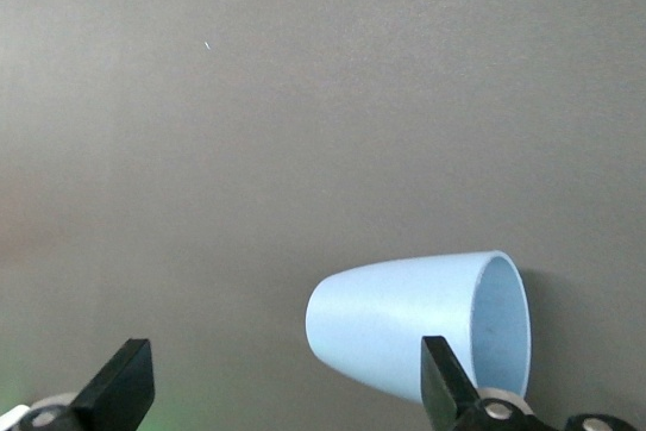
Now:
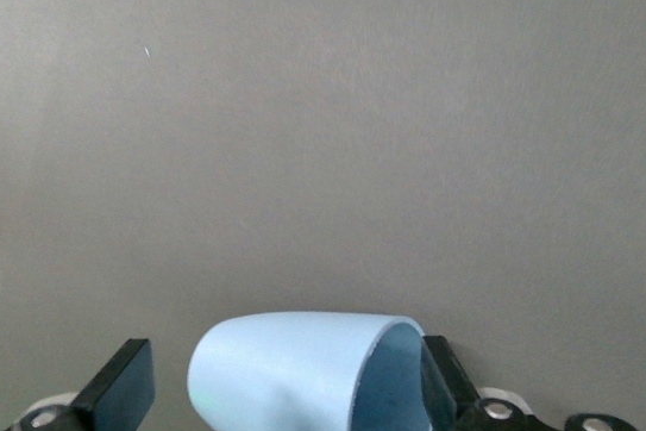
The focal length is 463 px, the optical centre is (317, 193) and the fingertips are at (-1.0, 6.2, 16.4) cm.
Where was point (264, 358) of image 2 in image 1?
[378, 302]
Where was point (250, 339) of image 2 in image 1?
[360, 288]
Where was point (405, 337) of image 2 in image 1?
[499, 271]
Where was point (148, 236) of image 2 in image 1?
[234, 214]
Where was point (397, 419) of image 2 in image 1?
[497, 344]
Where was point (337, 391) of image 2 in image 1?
[455, 318]
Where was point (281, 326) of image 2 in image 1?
[386, 274]
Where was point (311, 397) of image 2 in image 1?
[433, 325]
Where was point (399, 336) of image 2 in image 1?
[493, 269]
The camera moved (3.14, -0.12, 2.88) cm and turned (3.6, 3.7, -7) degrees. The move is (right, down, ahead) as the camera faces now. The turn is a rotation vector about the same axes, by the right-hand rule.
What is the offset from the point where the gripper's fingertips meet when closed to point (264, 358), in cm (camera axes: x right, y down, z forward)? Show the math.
In image 1: (378, 302)
Lens distortion: small
Corrected for the turn = (378, 302) rotated by (-3.6, -3.7, 7) degrees = (333, 337)
Shift in x = 333 − 264 = 69 px
Pixels from centre = 333 − 317 = 16 px
Depth = (focal length × move right − pixels from centre × move ahead) ÷ shift = (463 × 3.14 − 16 × 2.88) ÷ 69 = (1453.82 − 46.08) ÷ 69 = 1407.74 ÷ 69 = 20.4 cm
Right of the camera = (x − centre x) × depth ÷ focal length = (264 − 317) × 20.4 ÷ 463 = -2.3 cm
Down from the camera = (y − centre y) × depth ÷ focal length = (358 − 193) × 20.4 ÷ 463 = 7.3 cm
Offset = (right, down, depth) − fingertips = (-2.3, 7.3, 20.4) − (-1.0, 6.2, 16.4) = (-1.3, 1.1, 4.0) cm
Between the fingers? no
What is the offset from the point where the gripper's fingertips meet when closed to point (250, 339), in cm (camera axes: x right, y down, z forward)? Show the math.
In image 1: (360, 288)
Lens distortion: small
Corrected for the turn = (360, 288) rotated by (-3.6, -3.7, 7) degrees = (317, 321)
Shift in x = 317 − 250 = 67 px
Pixels from centre = 317 − 317 = 0 px
Depth = (focal length × move right − pixels from centre × move ahead) ÷ shift = (463 × 3.14 − 0 × 2.88) ÷ 67 = (1453.82 − 0) ÷ 67 = 1453.82 ÷ 67 = 21.7 cm
Right of the camera = (x − centre x) × depth ÷ focal length = (250 − 317) × 21.7 ÷ 463 = -3.1 cm
Down from the camera = (y − centre y) × depth ÷ focal length = (339 − 193) × 21.7 ÷ 463 = 6.8 cm
Offset = (right, down, depth) − fingertips = (-3.1, 6.8, 21.7) − (-1.0, 6.2, 16.4) = (-2.1, 0.6, 5.3) cm
Between the fingers? no
